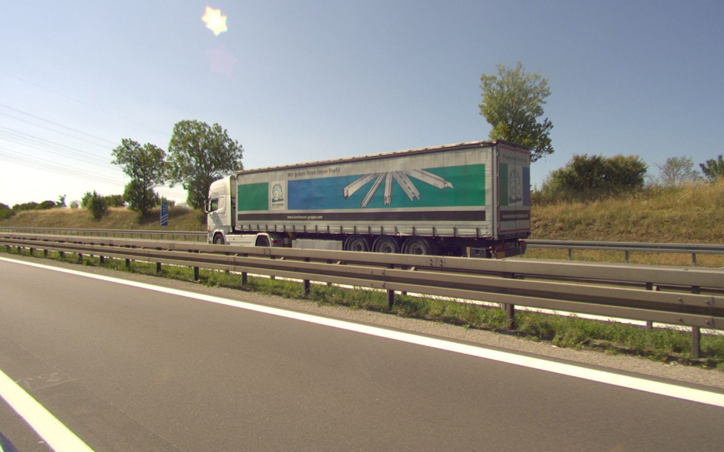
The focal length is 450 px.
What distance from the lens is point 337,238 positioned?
18482 mm

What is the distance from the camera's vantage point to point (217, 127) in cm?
4351

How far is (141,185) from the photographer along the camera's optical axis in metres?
52.1

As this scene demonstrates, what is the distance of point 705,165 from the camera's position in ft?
75.0

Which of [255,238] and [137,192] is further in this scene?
[137,192]

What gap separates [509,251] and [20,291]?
13627 mm

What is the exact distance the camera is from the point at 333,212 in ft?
58.8

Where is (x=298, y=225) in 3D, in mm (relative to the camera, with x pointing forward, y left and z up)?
(19060, 2676, 15)

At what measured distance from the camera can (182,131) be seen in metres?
42.4

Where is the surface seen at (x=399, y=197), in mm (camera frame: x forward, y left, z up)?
(15779, -1274, 971)

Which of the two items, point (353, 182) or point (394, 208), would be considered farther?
point (353, 182)

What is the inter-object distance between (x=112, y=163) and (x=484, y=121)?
43.2m

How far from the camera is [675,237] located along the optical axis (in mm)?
18630

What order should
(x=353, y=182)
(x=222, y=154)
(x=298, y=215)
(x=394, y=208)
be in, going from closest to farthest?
(x=394, y=208) → (x=353, y=182) → (x=298, y=215) → (x=222, y=154)

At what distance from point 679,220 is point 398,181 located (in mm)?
12446

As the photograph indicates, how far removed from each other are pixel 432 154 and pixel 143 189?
46.8 m

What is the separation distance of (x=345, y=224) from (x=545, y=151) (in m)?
7.75

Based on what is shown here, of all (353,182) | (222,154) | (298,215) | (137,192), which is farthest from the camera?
(137,192)

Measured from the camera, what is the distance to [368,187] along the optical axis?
16645 millimetres

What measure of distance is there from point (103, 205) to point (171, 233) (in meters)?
30.4

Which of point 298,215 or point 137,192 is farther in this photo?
point 137,192

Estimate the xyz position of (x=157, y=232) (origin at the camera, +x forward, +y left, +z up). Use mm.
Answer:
(46179, 20996, -594)

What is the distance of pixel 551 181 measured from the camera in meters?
12.4
